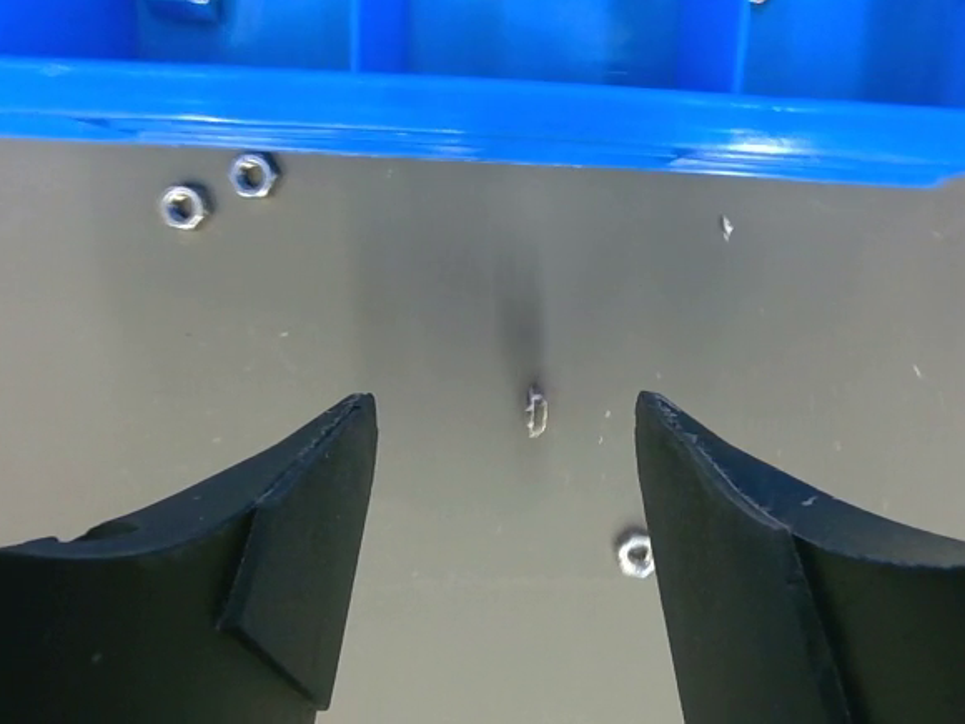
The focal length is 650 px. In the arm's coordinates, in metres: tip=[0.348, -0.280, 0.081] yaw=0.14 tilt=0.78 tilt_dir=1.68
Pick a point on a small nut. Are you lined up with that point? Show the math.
Small nut: pixel (255, 173)
Spot straight below the gripper: (501, 368)
Error right in the picture ~ -0.077 m
Error up in the picture ~ 0.062 m
Picture right, in the arm's axes = (cos(yaw), sin(yaw)) = (cos(0.14), sin(0.14)) = (0.990, 0.140)
Picture up, in the arm's axes = (-sin(yaw), cos(yaw)) = (-0.140, 0.990)
Move = error right * picture right + error up * picture up = -0.077 * (0.990, 0.140) + 0.062 * (-0.140, 0.990) = (-0.085, 0.051) m
Goal = tip + move = (0.348, -0.280) + (-0.085, 0.051) = (0.263, -0.229) m
Length of the move = sqrt((-0.085)**2 + 0.051**2) = 0.099 m
Lined up (within 0.02 m)? 0.099 >= 0.02, so no
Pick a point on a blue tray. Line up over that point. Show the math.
Blue tray: pixel (593, 45)
Spot straight below the gripper: (501, 368)
Error right in the picture ~ 0.028 m
Error up in the picture ~ 0.097 m
Picture right, in the arm's axes = (cos(yaw), sin(yaw)) = (cos(0.14), sin(0.14)) = (0.990, 0.140)
Picture up, in the arm's axes = (-sin(yaw), cos(yaw)) = (-0.140, 0.990)
Move = error right * picture right + error up * picture up = 0.028 * (0.990, 0.140) + 0.097 * (-0.140, 0.990) = (0.014, 0.100) m
Goal = tip + move = (0.348, -0.280) + (0.014, 0.100) = (0.362, -0.180) m
Length of the move = sqrt(0.014**2 + 0.100**2) = 0.101 m
Lined up already (within 0.02 m)? 0.101 >= 0.02, so no
